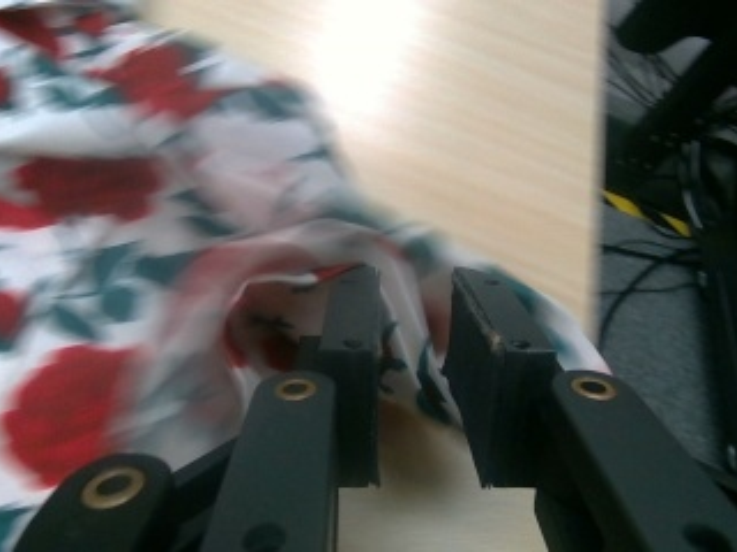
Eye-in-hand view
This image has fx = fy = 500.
deeper object, point (371, 244) vs point (293, 493) = Point (371, 244).
point (137, 146) z-depth = 123mm.
depth of point (401, 182) = 180mm.
estimated depth of point (90, 189) = 122mm.
point (351, 65) camera distance = 209mm.
